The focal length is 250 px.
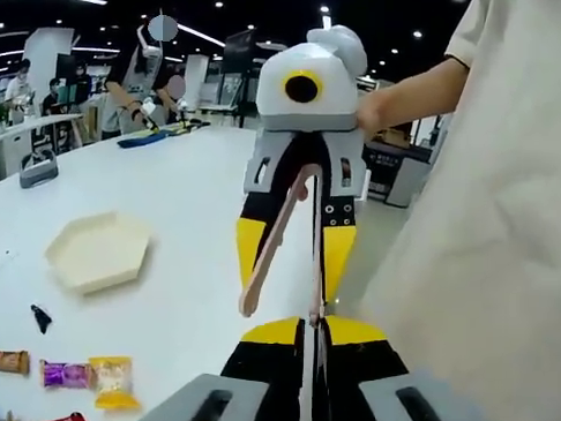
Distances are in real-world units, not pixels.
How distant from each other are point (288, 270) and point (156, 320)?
0.761ft

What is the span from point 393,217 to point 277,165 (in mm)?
2852

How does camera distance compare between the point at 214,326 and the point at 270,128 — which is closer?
the point at 270,128

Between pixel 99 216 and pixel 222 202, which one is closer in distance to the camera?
pixel 99 216

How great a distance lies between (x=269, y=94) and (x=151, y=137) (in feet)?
3.909

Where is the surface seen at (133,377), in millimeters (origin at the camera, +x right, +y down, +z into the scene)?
(-169, 183, 186)

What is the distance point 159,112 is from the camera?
4.818 feet

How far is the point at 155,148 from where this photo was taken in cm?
97.7

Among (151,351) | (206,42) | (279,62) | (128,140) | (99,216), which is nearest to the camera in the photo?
(279,62)

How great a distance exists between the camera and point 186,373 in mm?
214

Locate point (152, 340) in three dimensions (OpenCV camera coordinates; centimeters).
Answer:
(-16.1, 15.9, 24.0)

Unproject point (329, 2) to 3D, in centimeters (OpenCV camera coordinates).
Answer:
(69.2, -342.8, 290.3)

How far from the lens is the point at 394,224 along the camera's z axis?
2.531m

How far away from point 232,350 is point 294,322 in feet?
0.668

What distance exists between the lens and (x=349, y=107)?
0.528ft

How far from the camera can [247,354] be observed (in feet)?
0.235

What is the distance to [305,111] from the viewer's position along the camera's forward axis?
0.166 metres

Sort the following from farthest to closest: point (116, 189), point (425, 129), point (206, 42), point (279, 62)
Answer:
point (206, 42) > point (425, 129) > point (116, 189) > point (279, 62)

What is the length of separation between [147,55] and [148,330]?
149.4 centimetres

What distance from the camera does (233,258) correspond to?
417 mm

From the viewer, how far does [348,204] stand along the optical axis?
15.4 cm

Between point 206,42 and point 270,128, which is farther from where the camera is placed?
point 206,42

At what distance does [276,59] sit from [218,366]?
0.301 meters
